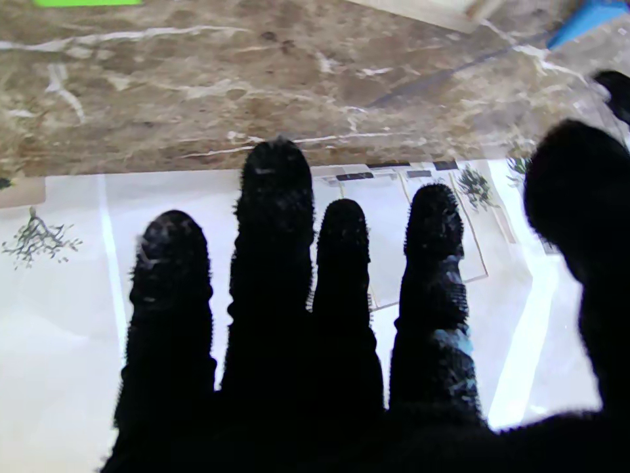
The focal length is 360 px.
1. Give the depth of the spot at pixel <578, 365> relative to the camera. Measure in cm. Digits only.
62.0
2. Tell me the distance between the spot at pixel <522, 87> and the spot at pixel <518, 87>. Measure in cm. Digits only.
0.6
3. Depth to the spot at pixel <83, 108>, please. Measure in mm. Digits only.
291
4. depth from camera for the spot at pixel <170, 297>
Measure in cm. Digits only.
8.5
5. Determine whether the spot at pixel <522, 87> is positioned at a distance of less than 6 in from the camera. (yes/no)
no
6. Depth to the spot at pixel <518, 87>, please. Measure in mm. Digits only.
394
